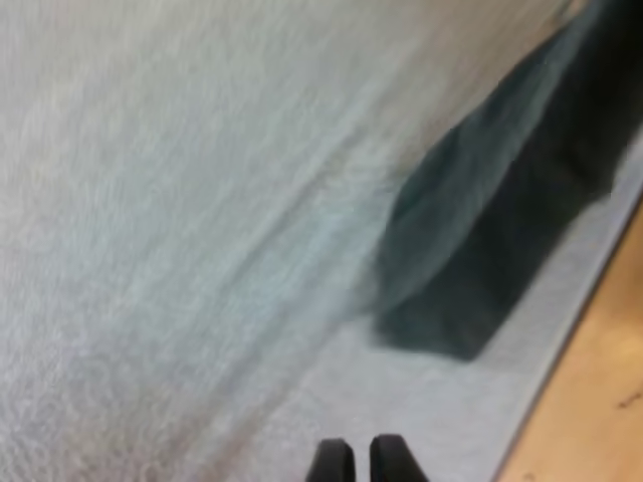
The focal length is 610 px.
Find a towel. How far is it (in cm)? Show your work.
Location: (482, 251)
Opposite edges: (457, 125), (573, 219)
Size in the image = sqrt((573 - 457)^2 + (219 - 125)^2) = 149 px
Actual size ≈ 10.6 cm
Distance = focal length * actual size / size in the image = 610 * 10.6 / 149 = 43.4 cm
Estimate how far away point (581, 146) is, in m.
0.453
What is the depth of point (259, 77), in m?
0.428
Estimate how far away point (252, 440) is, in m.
0.358
